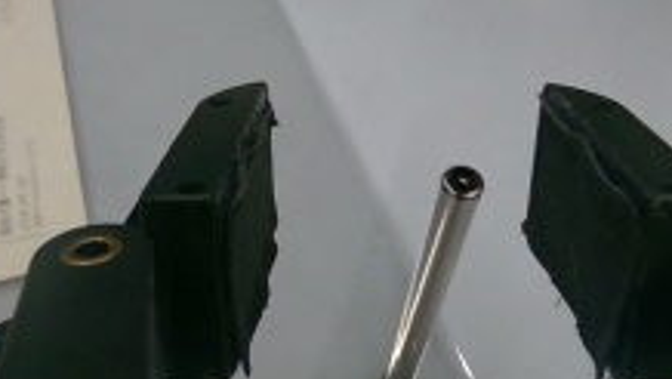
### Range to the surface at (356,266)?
6.3 inches.

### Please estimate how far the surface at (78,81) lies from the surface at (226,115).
4.4 inches.

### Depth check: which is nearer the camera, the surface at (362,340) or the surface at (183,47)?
The surface at (362,340).

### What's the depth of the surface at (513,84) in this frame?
8.2 inches.

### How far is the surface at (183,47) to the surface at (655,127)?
5.8 inches.

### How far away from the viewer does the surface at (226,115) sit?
3.9 inches.

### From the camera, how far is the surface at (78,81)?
7.6 inches.

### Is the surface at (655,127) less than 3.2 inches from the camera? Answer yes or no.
No.

